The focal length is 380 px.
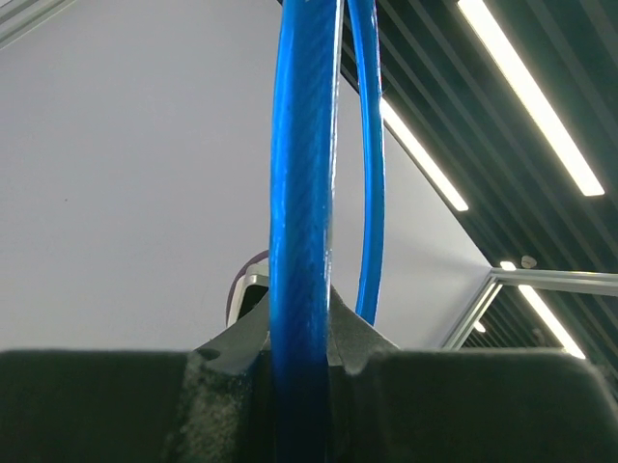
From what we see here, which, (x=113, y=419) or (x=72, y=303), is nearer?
(x=113, y=419)

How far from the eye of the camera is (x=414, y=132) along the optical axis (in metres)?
2.53

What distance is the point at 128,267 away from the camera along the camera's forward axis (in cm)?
65.7

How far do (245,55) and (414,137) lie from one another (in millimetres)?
2035

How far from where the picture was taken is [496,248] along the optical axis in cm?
270.3

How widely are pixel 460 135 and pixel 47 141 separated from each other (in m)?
2.15

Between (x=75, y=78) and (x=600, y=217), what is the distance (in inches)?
90.43

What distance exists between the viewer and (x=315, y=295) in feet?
0.24

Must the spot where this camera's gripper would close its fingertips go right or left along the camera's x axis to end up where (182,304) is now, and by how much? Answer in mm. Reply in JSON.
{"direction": "left", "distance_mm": 234}

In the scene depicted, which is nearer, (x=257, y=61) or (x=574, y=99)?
(x=257, y=61)

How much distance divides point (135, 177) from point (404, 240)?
1.845 feet

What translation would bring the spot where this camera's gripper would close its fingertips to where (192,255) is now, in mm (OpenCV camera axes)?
(-217, 16, 545)

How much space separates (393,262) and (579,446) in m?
0.82

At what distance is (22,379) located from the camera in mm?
32

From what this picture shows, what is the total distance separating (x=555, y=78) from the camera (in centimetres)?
162.2

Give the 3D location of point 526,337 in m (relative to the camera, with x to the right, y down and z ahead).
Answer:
(1.924, 0.902, 3.326)

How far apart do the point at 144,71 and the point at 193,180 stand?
213 mm

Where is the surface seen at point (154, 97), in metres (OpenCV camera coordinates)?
(-0.285, -0.252, 0.677)

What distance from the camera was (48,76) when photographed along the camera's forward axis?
0.62 meters

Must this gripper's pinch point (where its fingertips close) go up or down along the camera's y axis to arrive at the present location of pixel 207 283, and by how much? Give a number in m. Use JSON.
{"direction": "down", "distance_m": 0.069}

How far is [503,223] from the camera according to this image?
2482mm

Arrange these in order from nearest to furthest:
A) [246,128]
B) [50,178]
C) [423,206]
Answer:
[50,178] < [246,128] < [423,206]

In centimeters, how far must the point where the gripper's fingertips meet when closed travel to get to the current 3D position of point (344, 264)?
64.4

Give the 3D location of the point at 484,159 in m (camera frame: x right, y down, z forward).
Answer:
(1.035, -0.462, 2.239)

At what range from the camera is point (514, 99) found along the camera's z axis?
1.83 metres

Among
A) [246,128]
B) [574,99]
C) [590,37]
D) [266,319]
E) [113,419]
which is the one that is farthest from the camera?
[574,99]
